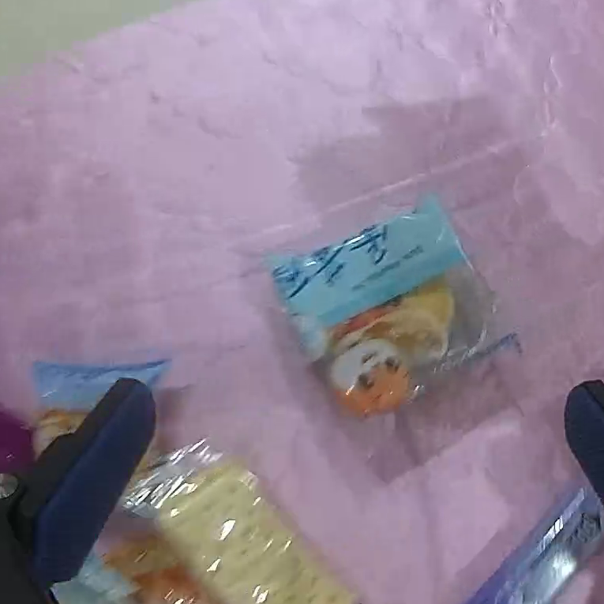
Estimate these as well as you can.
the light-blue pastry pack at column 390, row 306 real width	69 millimeters
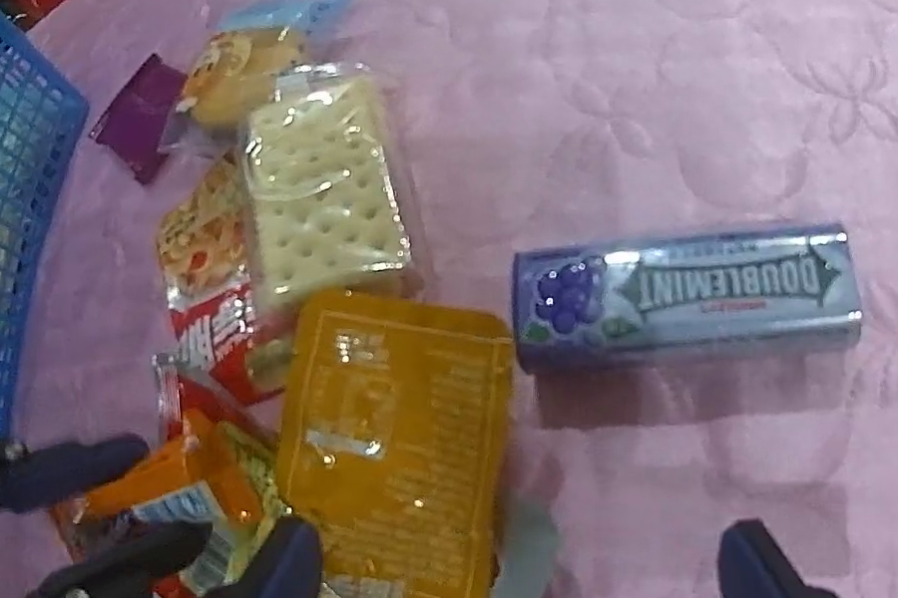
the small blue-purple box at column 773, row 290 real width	26 millimeters
